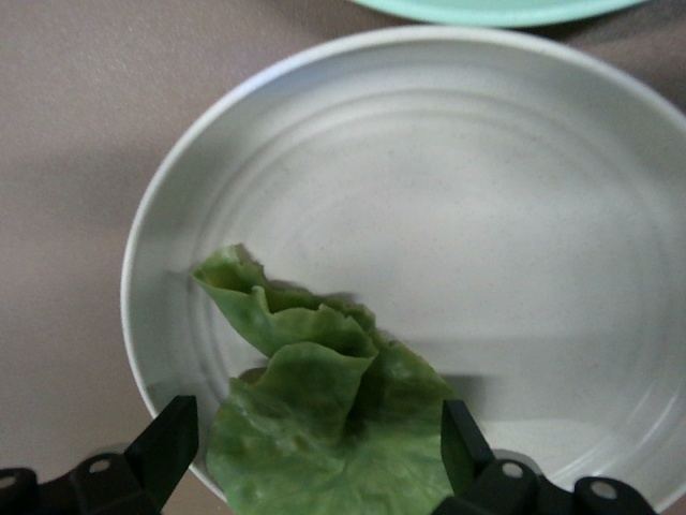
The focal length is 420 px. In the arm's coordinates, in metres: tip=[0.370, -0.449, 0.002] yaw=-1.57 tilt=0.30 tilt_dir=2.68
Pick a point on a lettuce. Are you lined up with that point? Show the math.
Lettuce: pixel (322, 418)
Spot straight below the gripper: (320, 419)
Gap right in the image ≈ 0.004 m
Gap up in the image ≈ 0.012 m
Image right, in the arm's axes = (cos(yaw), sin(yaw)) = (cos(-1.57), sin(-1.57)) = (0.001, -1.000)
Image up, in the arm's axes = (-sin(yaw), cos(yaw)) = (1.000, 0.001)
Move = gap right · image right + gap up · image up = 0.004 · (0.001, -1.000) + 0.012 · (1.000, 0.001) = (0.012, -0.004) m
Goal = tip + move = (0.370, -0.449) + (0.012, -0.004) = (0.382, -0.453) m
Distance to move = √(0.012² + (-0.004)²) = 0.013 m
Lined up (within 0.02 m)? 0.013 < 0.02, so yes
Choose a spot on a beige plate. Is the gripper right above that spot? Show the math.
Beige plate: pixel (482, 215)
Spot straight below the gripper: (320, 419)
Gap right in the image ≈ 0.055 m
Gap up in the image ≈ 0.083 m
Image right, in the arm's axes = (cos(yaw), sin(yaw)) = (cos(-1.57), sin(-1.57)) = (0.001, -1.000)
Image up, in the arm's axes = (-sin(yaw), cos(yaw)) = (1.000, 0.001)
Move = gap right · image right + gap up · image up = 0.055 · (0.001, -1.000) + 0.083 · (1.000, 0.001) = (0.083, -0.055) m
Goal = tip + move = (0.370, -0.449) + (0.083, -0.055) = (0.453, -0.504) m
Distance to move = √(0.083² + (-0.055)²) = 0.100 m
Lined up (within 0.02 m)? 0.100 ≥ 0.02, so no
